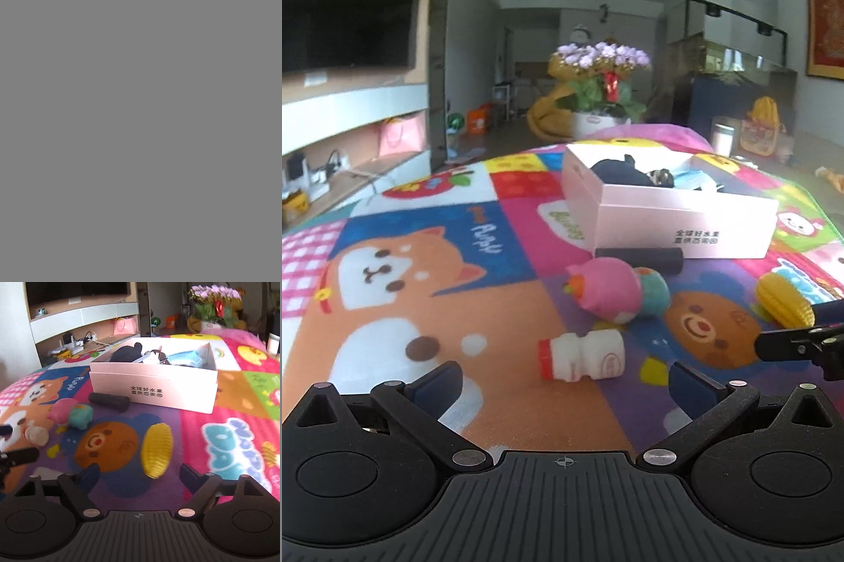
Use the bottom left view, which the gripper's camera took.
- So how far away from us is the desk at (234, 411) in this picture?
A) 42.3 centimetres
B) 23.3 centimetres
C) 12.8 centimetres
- B) 23.3 centimetres
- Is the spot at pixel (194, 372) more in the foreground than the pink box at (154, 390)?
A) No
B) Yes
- B) Yes
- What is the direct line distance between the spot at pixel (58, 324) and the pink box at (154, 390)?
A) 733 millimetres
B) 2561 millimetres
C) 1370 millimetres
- C) 1370 millimetres
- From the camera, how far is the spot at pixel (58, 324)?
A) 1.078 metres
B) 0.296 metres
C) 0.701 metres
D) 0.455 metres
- A) 1.078 metres
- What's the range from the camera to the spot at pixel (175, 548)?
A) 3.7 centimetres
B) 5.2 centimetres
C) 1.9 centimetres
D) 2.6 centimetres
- A) 3.7 centimetres
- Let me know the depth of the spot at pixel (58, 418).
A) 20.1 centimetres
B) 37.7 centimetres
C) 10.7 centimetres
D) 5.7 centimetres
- A) 20.1 centimetres
